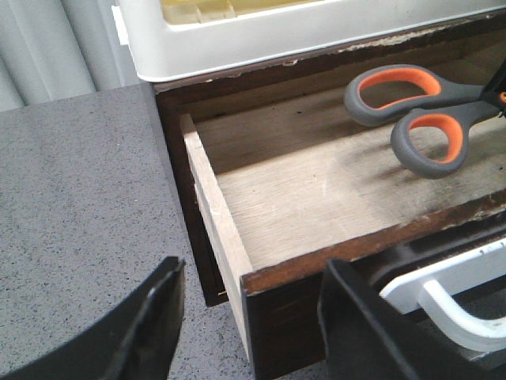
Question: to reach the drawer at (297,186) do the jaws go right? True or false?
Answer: True.

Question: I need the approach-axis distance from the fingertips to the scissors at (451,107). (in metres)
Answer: About 0.142 metres.

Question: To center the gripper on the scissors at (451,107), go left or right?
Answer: Right.

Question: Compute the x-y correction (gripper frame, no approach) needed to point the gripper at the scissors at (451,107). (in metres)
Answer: It's 0.124 metres to the right and 0.026 metres up in the gripper's frame.

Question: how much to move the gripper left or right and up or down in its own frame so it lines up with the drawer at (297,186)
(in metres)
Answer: The sideways and vertical offset from the gripper's axis to the drawer at (297,186) is 0.035 metres to the right and 0.036 metres down.

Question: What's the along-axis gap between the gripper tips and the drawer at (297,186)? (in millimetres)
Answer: About 165 millimetres, forward only.

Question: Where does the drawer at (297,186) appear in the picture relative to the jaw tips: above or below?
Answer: In the picture, the drawer at (297,186) is above the jaw tips.

